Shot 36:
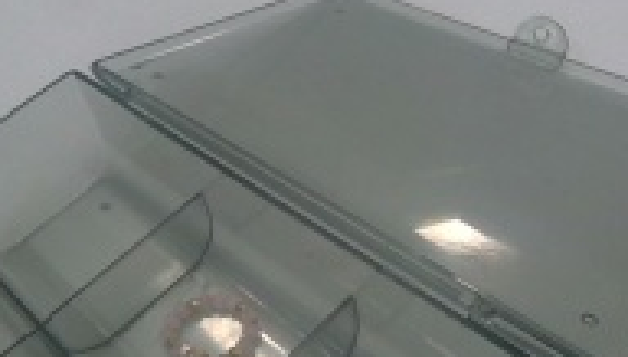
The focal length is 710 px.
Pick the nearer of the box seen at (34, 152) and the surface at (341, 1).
the box seen at (34, 152)
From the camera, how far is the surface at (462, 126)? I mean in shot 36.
0.246 m
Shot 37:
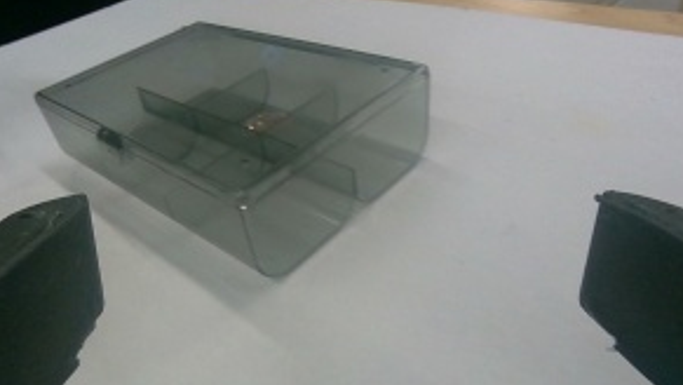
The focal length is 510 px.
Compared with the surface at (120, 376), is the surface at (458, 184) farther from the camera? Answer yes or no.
yes
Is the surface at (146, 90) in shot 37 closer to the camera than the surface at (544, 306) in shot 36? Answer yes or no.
no
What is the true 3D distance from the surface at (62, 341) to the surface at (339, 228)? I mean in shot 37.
0.164 m
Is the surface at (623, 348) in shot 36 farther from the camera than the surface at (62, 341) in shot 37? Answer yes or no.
yes
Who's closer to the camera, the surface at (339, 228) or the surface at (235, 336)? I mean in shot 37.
the surface at (235, 336)
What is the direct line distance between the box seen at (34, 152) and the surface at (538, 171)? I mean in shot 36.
0.160 m
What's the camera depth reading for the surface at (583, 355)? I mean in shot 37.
0.172 m
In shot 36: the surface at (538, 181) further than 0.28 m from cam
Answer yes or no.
no
